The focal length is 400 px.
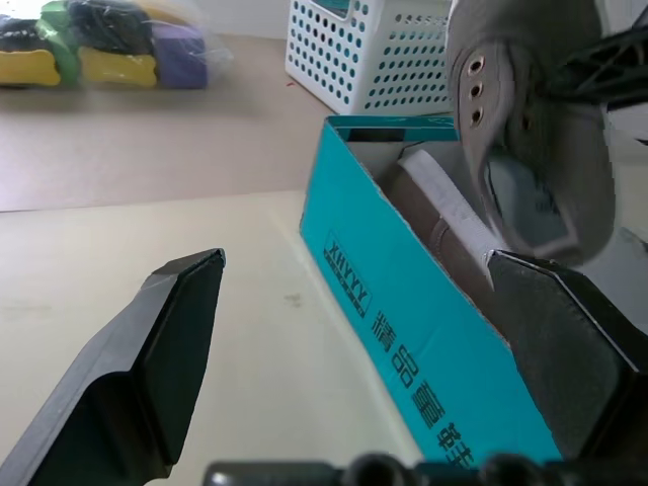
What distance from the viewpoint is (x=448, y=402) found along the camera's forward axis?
0.17 m

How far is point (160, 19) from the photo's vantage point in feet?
1.18

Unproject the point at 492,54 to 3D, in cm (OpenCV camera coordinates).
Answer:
(6.7, -7.6, 15.6)

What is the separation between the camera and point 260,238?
26.3cm

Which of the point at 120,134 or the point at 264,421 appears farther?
the point at 120,134

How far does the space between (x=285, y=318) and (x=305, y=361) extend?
29 mm

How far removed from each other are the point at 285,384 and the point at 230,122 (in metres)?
0.27

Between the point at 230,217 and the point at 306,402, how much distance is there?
0.14 m

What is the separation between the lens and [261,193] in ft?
0.98

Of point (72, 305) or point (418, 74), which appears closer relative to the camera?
point (72, 305)

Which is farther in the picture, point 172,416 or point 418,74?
point 418,74

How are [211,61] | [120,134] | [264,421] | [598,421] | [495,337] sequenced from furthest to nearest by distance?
[211,61] > [120,134] > [264,421] > [495,337] > [598,421]

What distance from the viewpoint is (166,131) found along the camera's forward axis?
340mm

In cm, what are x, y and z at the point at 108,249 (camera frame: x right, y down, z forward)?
(-12.4, 0.3, 22.9)

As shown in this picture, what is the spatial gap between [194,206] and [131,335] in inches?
8.65

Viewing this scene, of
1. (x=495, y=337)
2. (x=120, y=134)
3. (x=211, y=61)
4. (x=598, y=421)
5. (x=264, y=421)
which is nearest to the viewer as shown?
(x=598, y=421)

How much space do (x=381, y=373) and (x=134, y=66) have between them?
0.34m

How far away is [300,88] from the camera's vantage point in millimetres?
472

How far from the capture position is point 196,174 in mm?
300

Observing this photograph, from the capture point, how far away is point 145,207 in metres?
0.26

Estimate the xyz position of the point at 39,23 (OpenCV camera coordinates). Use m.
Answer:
(-0.228, -0.178, 0.317)

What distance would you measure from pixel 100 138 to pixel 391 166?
22.8cm

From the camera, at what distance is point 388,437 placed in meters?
0.19
